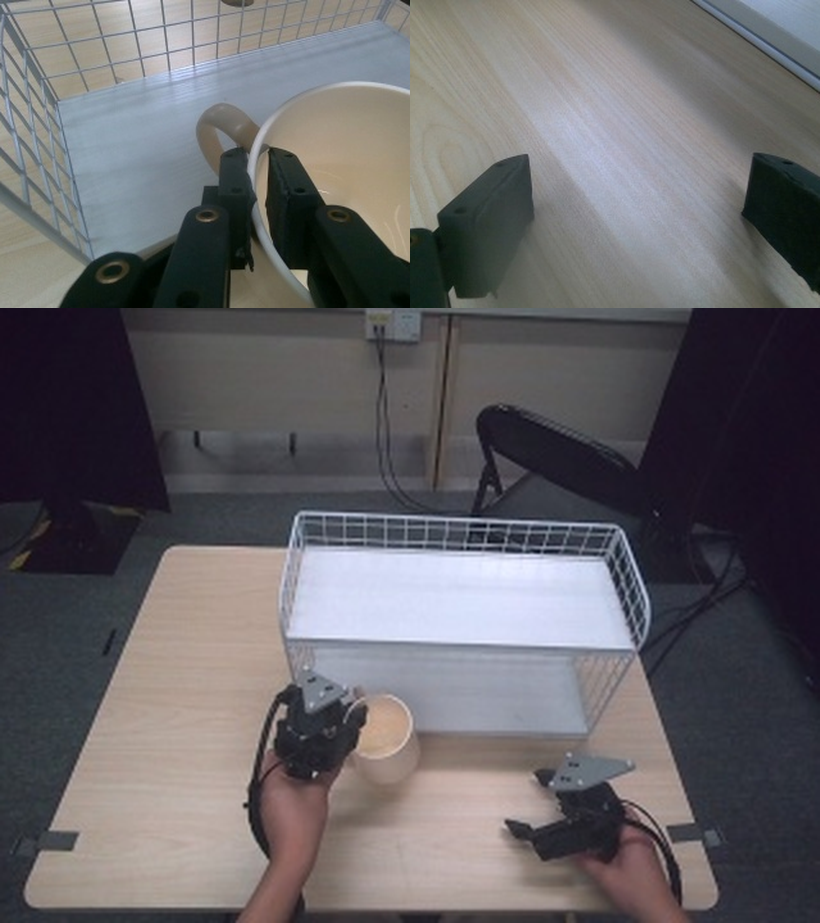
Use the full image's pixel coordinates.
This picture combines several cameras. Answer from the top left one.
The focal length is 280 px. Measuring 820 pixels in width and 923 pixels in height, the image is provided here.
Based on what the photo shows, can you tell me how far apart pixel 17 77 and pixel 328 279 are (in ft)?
1.060

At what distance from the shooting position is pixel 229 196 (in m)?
0.078

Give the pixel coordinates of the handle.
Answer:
(217, 129)

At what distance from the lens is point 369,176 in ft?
0.560

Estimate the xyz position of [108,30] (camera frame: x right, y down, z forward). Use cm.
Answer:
(-11.4, -14.7, 33.8)

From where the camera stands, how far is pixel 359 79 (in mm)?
274

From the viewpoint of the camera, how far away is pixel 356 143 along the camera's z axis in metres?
0.166

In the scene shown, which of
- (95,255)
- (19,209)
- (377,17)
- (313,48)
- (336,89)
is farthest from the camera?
(377,17)

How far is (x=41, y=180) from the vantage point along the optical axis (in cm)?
21.7

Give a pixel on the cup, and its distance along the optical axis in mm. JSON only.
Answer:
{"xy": [393, 167], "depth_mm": 161}

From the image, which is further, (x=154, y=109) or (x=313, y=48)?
(x=313, y=48)

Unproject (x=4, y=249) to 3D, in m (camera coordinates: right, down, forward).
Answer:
(-0.127, 0.061, 0.187)

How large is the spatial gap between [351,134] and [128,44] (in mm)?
263

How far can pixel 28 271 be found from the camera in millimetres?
179

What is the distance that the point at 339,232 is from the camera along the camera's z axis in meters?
0.062

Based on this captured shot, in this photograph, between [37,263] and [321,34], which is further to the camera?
[321,34]

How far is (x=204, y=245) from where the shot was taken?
0.061m

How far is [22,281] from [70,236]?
34 mm

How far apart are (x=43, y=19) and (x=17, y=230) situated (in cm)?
27.2
